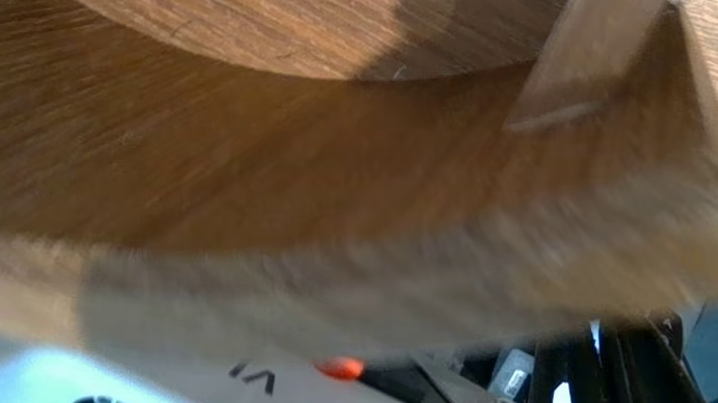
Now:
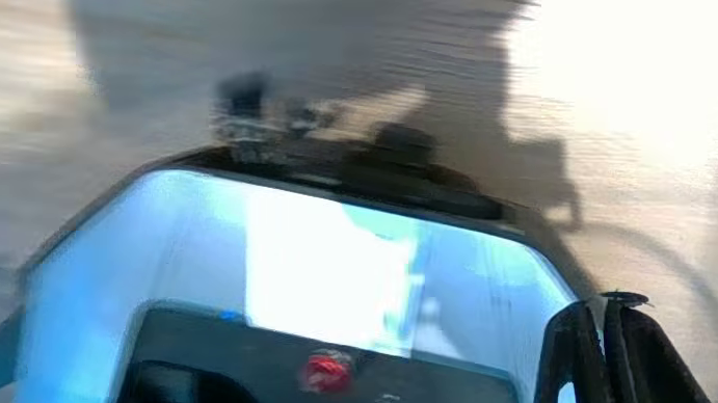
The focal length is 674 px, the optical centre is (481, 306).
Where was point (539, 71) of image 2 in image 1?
out of view
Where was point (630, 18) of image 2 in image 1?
out of view
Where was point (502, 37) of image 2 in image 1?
out of view
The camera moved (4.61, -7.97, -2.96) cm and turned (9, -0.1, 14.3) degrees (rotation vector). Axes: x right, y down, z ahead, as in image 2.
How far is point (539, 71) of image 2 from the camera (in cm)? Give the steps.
Same point in image 1: out of view, so can't triangulate
Depth by eye ≈ 65.4 cm
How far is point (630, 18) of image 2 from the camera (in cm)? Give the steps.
Same point in image 1: out of view, so can't triangulate
Depth by eye ≈ 62.9 cm
